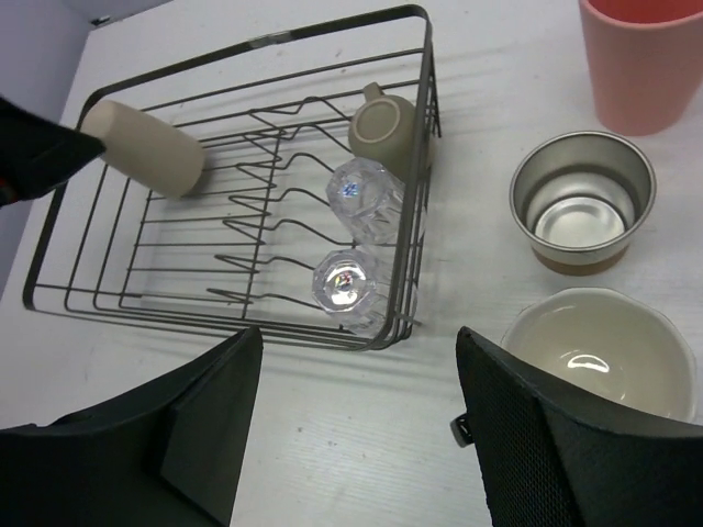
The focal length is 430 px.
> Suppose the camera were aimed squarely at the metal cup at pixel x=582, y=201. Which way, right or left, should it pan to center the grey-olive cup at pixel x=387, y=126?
Left
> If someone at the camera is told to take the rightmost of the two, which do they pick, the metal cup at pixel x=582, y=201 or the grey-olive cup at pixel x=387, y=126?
The metal cup
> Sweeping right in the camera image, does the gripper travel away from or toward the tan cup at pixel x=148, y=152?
Away from
